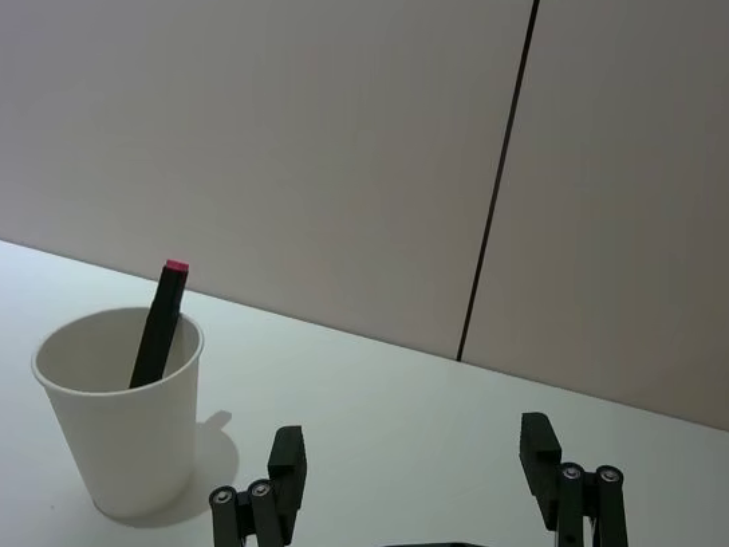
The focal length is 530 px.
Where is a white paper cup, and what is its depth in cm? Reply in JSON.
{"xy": [130, 437], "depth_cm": 29.4}
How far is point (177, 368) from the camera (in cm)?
34.3
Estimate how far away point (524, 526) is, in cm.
37.5
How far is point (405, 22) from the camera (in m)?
0.40
